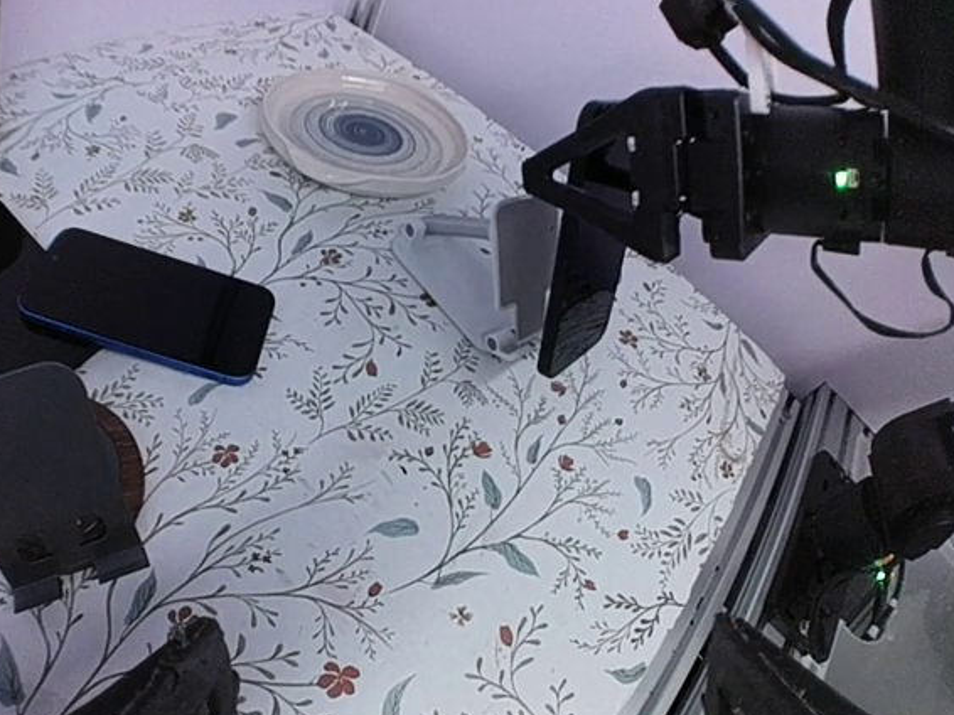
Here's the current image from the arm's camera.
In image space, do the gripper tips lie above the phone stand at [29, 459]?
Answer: no
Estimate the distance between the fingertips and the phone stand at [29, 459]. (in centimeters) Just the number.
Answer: 18.8
